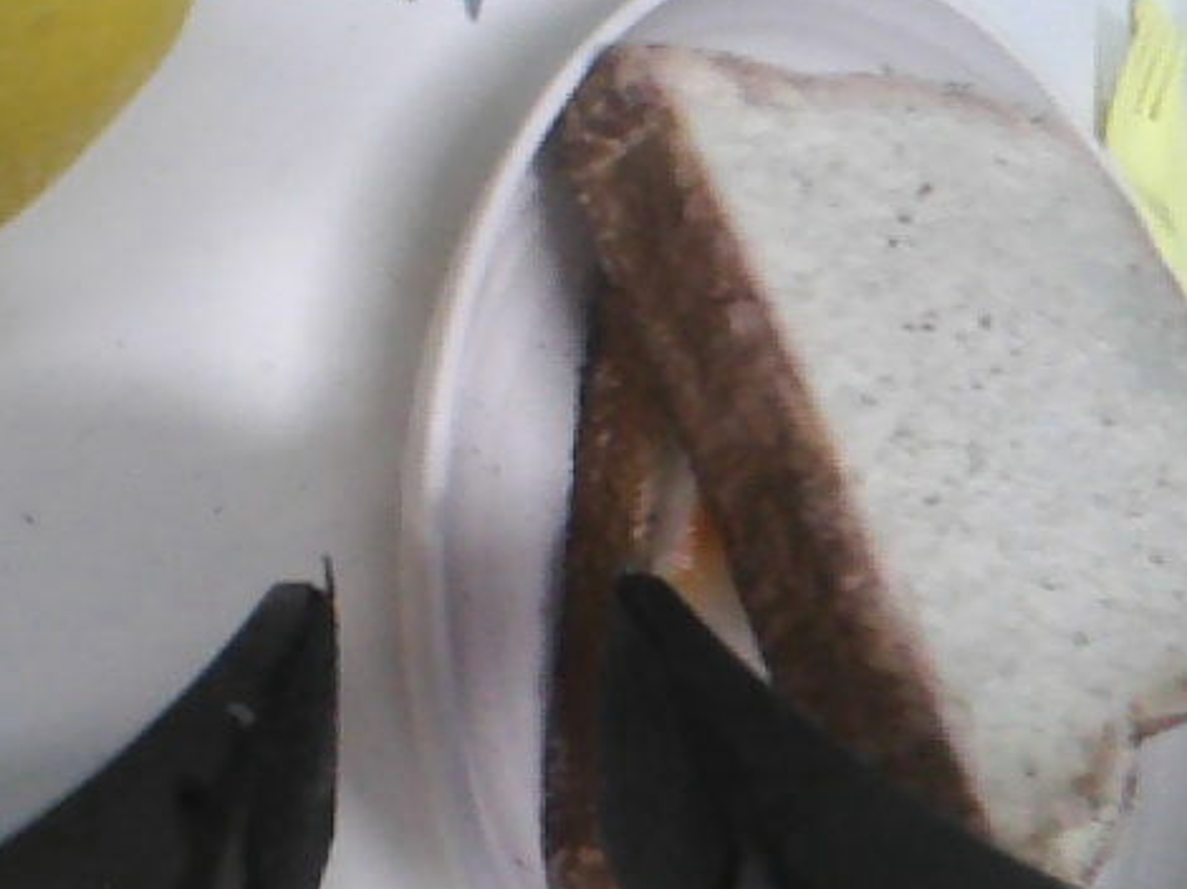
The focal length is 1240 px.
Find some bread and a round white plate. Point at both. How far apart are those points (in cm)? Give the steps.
Bread: at (955, 415), depth ≈ 17.0 cm
Round white plate: at (804, 6), depth ≈ 21.9 cm
Offset across the image ≈ 7.1 cm
Depth offset = 21.9 - 17.0 = 4.9 cm
Distance = √(offset across the image² + depth offset²) = √(7.1² + 4.9²) = 8.6 cm
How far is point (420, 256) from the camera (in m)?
0.186
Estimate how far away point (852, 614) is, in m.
0.148
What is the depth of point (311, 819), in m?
0.108
